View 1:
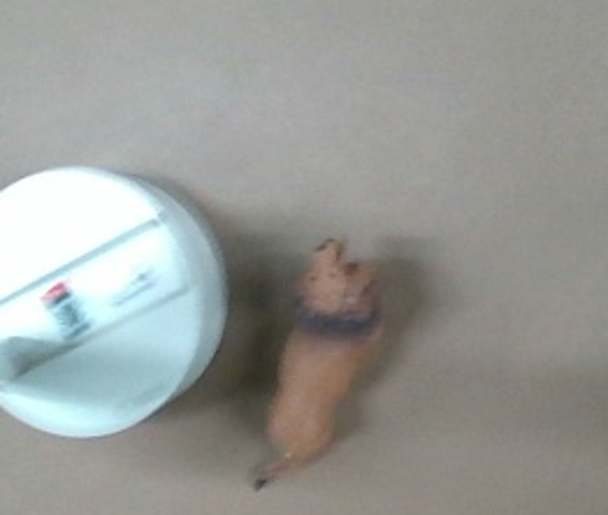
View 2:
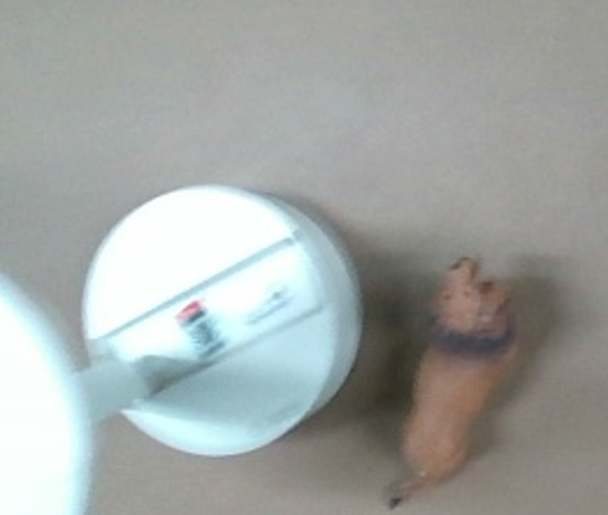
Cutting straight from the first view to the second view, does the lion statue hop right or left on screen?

right

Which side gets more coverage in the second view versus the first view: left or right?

left

